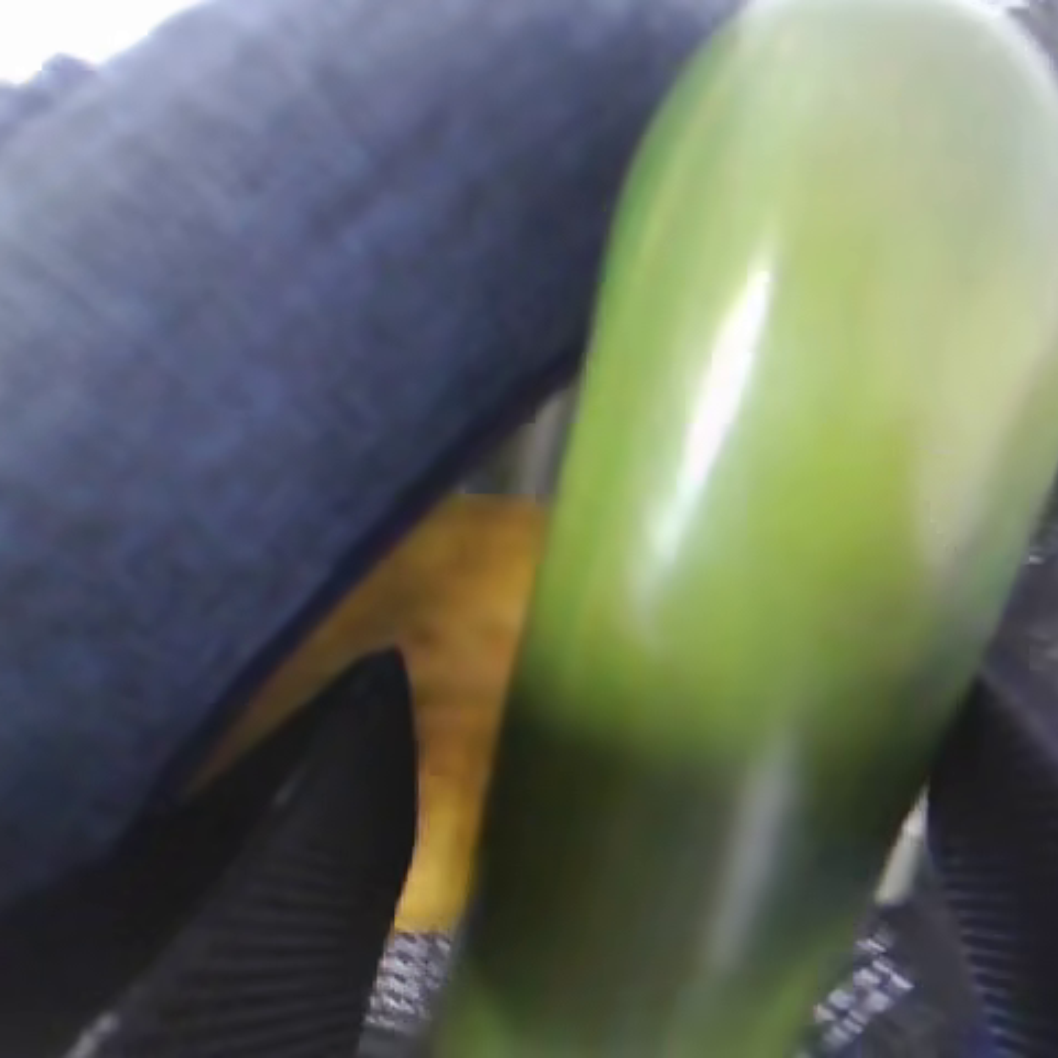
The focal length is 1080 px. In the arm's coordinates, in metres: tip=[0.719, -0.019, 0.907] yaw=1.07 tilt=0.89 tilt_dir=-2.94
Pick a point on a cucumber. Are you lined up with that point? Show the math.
Cucumber: at (812, 505)
Spot straight below the gripper: (671, 715)
Gap right in the picture: about 0.037 m
Gap up in the picture: about 0.014 m
Picture right, in the arm's axes = (cos(yaw), sin(yaw)) = (cos(1.07), sin(1.07)) = (0.480, 0.877)
Picture up, in the arm's axes = (-sin(yaw), cos(yaw)) = (-0.877, 0.480)
Move = gap right * picture right + gap up * picture up = 0.037 * (0.480, 0.877) + 0.014 * (-0.877, 0.480) = (0.005, 0.039) m
New position = tip + move = (0.719, -0.019) + (0.005, 0.039) = (0.724, 0.020) m
Distance to move = sqrt(0.005^2 + 0.039^2) = 0.039 m
Lined up (within 0.02 m)? 0.039 >= 0.02, so no
